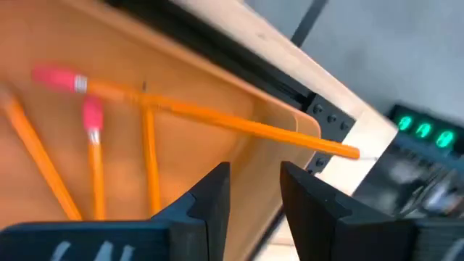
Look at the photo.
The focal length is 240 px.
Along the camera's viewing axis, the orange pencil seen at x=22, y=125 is thirteen centimetres out.
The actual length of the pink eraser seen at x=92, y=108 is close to two centimetres.
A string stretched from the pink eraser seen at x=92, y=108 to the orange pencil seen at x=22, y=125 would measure four centimetres.
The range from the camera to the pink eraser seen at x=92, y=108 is fourteen centimetres.
